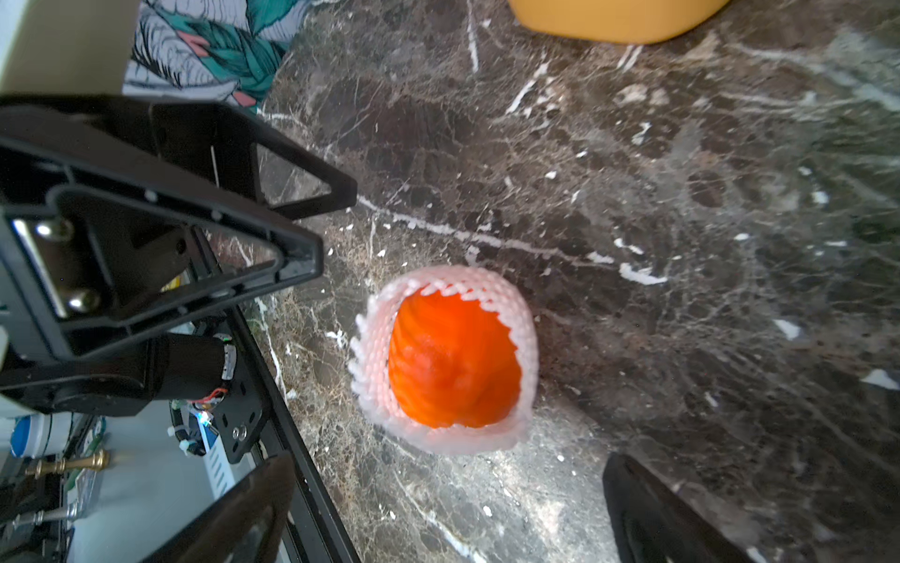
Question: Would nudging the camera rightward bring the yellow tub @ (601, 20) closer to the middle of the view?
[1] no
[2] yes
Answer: 2

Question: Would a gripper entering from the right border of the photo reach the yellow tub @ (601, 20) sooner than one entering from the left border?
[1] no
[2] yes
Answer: 2

